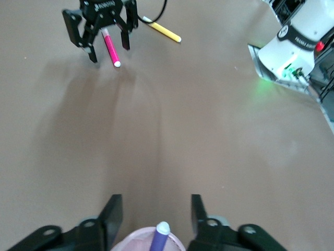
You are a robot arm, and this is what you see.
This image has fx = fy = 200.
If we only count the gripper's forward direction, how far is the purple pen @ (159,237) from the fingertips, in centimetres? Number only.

1.3

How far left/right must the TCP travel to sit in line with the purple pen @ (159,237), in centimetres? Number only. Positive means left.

-0.2

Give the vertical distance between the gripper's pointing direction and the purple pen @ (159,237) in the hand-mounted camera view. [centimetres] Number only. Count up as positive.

-3.8

